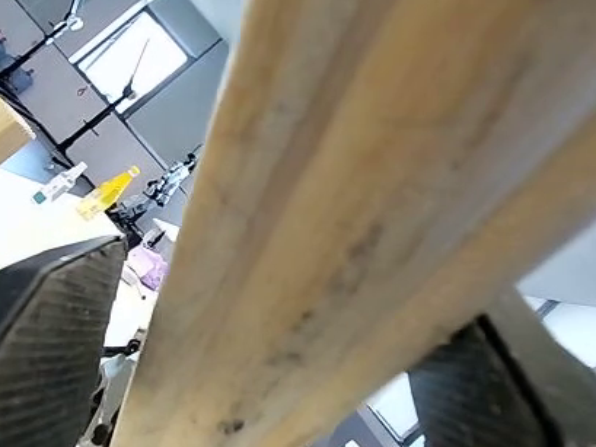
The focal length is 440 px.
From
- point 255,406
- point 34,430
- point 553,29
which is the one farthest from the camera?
point 255,406

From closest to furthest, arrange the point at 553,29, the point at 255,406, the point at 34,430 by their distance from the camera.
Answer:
the point at 553,29
the point at 34,430
the point at 255,406

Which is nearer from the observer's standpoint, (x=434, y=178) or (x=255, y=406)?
(x=434, y=178)

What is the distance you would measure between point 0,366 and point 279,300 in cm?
3.6

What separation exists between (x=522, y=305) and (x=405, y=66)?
0.043 meters

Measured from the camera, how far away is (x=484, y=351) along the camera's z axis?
60 mm

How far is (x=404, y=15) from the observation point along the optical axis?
0.039 meters

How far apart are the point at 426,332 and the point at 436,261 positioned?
0.044 feet

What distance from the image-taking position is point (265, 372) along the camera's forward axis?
3.06 inches

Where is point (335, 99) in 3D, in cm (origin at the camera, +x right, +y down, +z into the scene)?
(0.4, -1.2, 4.3)

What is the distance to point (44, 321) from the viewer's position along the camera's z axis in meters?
0.063

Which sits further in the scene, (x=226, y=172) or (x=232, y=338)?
(x=232, y=338)

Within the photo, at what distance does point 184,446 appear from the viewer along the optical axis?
99 mm

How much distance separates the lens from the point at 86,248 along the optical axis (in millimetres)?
80

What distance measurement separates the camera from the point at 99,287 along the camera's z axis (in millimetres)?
80

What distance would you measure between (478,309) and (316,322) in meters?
0.022

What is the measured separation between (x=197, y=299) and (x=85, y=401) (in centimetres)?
3.1

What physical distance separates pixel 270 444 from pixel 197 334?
3.8cm

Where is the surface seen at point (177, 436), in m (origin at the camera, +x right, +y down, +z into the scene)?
(-0.027, 0.048, 0.097)

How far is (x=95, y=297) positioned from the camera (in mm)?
79

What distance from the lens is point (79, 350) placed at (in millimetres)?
73

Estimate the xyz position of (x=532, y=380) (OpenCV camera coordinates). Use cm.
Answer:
(2.7, 1.8, 5.3)

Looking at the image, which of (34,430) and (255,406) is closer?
(34,430)
